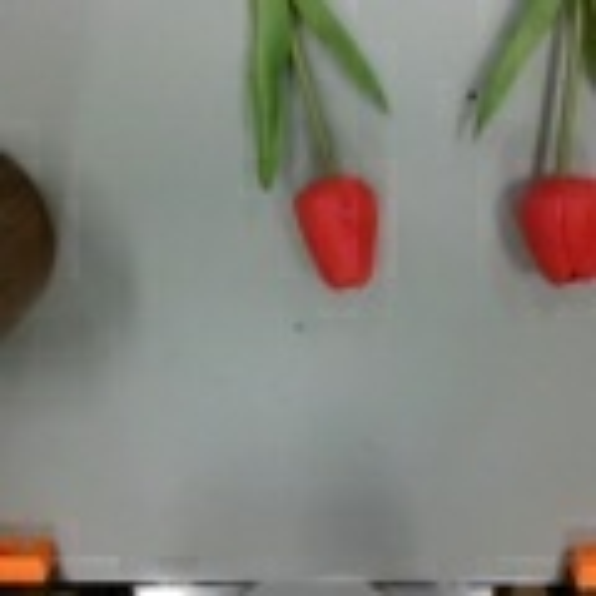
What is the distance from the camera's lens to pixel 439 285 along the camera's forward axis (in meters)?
0.330

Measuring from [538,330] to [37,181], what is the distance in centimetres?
22.5

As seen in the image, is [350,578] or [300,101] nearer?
[300,101]

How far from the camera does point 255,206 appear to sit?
319mm

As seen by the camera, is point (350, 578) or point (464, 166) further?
point (350, 578)

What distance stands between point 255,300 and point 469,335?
0.319 feet

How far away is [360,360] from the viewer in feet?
1.130

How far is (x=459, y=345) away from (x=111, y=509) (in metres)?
0.191

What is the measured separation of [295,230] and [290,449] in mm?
109

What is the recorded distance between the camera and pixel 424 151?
12.18 inches

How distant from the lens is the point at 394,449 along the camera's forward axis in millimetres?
362

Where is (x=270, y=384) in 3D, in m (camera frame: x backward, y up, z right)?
(-0.350, -0.030, -0.024)

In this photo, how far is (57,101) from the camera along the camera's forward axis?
1.001ft

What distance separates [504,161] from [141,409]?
0.651 ft

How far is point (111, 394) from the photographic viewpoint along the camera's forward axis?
354 mm

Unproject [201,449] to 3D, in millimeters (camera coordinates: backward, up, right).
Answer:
(-365, -62, -59)

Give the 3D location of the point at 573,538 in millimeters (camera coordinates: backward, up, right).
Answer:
(-378, -108, 125)

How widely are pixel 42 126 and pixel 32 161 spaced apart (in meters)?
0.015

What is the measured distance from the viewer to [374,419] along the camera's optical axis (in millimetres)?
356

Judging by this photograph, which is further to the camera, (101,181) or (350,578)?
(350,578)

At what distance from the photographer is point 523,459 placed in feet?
1.185
